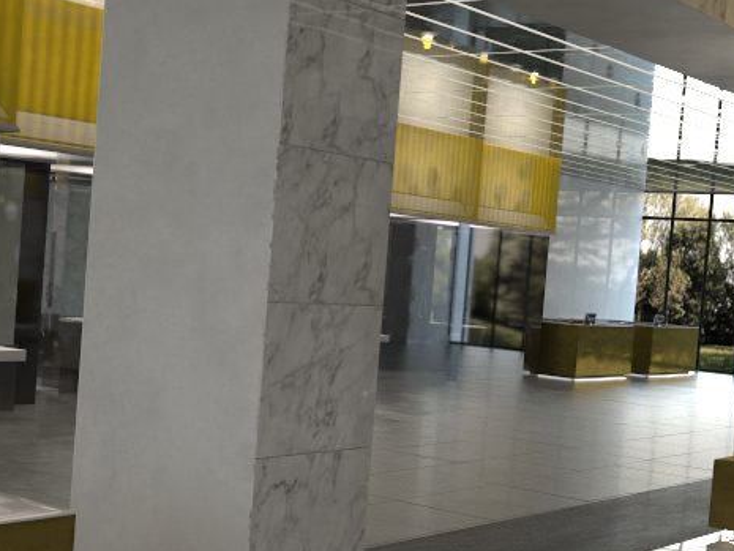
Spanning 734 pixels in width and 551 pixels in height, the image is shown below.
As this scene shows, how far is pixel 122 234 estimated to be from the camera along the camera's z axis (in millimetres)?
9248

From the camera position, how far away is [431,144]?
3172 centimetres

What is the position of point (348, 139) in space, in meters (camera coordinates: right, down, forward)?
(-0.14, -0.91, 9.20)

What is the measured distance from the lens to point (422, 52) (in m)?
20.9

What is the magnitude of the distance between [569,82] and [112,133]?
15.1 metres

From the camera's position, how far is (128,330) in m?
9.18

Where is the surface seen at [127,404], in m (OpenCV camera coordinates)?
(-1.65, 0.89, 9.17)

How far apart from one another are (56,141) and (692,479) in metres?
10.0

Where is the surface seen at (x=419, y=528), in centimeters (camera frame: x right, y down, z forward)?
(49, 259, 1412)

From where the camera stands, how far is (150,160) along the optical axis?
9.13m

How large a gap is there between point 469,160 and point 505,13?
1572cm

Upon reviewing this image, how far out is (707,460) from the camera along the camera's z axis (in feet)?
73.9

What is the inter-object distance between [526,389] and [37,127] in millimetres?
18880

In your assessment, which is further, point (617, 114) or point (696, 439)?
point (617, 114)

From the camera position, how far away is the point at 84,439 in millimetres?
9374

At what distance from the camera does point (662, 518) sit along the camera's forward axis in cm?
1636

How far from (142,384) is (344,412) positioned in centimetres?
140

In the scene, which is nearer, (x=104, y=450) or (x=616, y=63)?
(x=104, y=450)

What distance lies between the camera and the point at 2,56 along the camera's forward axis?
47.6 ft

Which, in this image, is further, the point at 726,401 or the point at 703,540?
the point at 726,401

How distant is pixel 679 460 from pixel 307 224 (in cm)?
1459

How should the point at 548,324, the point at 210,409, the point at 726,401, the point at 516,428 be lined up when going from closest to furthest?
the point at 210,409
the point at 516,428
the point at 726,401
the point at 548,324

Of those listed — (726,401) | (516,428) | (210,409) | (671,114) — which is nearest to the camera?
(210,409)
